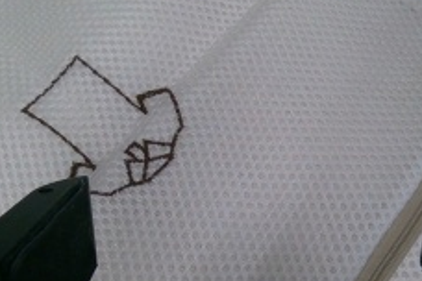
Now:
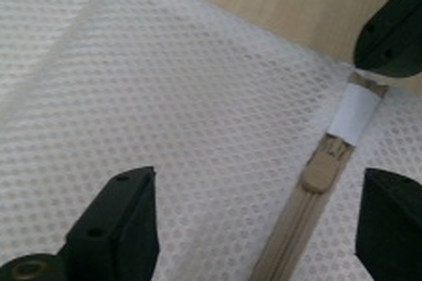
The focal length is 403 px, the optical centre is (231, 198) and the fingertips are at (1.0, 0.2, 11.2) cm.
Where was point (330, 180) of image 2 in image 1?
out of view
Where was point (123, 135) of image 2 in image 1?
[311, 69]
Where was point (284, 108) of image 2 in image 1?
out of view
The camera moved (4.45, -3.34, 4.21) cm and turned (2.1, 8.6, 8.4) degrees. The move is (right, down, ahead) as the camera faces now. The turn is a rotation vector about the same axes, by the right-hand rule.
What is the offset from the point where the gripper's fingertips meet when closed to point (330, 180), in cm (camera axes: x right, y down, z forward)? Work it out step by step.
Same point in image 1: out of view, so can't triangulate
Depth by eye ≈ 15.5 cm
Right of the camera = (x - centre x) · depth / focal length = (330 - 231) · 15.5 / 403 = 3.8 cm
Down from the camera = (y - centre y) · depth / focal length = (180 - 198) · 15.5 / 403 = -0.7 cm
Offset = (right, down, depth) - fingertips = (3.8, -0.7, 15.5) - (1.0, 0.2, 11.2) = (2.8, -0.9, 4.3) cm
Would closing now pinch that exact spot? no
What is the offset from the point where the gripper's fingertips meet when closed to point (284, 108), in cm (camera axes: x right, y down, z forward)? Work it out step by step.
Same point in image 1: out of view, so can't triangulate
Depth by eye ≈ 16.6 cm
Right of the camera = (x - centre x) · depth / focal length = (284 - 231) · 16.6 / 403 = 2.2 cm
Down from the camera = (y - centre y) · depth / focal length = (108 - 198) · 16.6 / 403 = -3.7 cm
Offset = (right, down, depth) - fingertips = (2.2, -3.7, 16.6) - (1.0, 0.2, 11.2) = (1.2, -3.9, 5.4) cm
Would closing now pinch that exact spot? no
